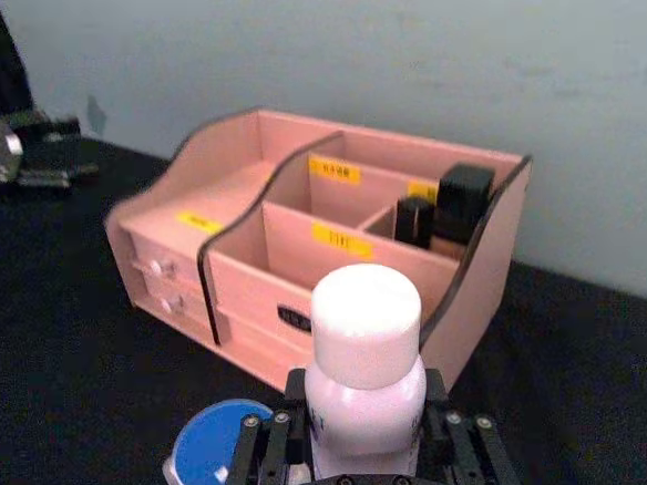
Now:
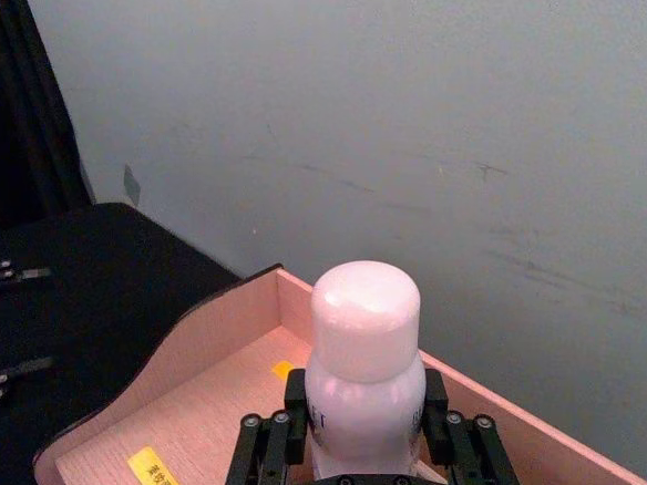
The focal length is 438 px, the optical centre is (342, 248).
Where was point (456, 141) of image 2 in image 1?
[379, 0]
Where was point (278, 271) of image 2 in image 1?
[258, 111]
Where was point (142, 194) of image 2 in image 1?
[108, 122]
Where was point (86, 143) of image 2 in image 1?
[42, 84]
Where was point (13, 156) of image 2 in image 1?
out of view
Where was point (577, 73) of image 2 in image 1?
out of view
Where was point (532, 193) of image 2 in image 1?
[430, 27]
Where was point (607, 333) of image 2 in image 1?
[486, 119]
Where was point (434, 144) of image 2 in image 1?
[364, 6]
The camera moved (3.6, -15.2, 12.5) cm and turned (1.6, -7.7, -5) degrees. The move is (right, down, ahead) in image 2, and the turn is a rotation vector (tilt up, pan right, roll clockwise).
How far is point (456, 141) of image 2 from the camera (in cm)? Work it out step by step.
Same point in image 1: (379, 0)
Lens distortion: small
Without the rotation = (379, 0) rotated by (-1.6, 7.7, 5) degrees = (460, 17)
Disparity in y = 17 - 141 = -124 px
Pixels from centre = 17 - 248 = -231 px
Depth = (focal length · move down - pixels from centre · move ahead) / disparity = (438 · (-15.2) - (-231) · 12.5) / (-124) = (-6657.6 - (-2887.5)) / (-124) = -3770.1 / (-124) = 30.4 cm
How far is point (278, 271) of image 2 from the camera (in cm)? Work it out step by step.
Same point in image 1: (258, 111)
Lens distortion: small
Without the rotation = (258, 111) rotated by (-1.6, 7.7, 5) degrees = (330, 122)
Disparity in y = 122 - 271 = -149 px
Pixels from centre = 122 - 248 = -126 px
Depth = (focal length · move down - pixels from centre · move ahead) / disparity = (438 · (-15.2) - (-126) · 12.5) / (-149) = (-6657.6 - (-1575)) / (-149) = -5082.6 / (-149) = 34.1 cm
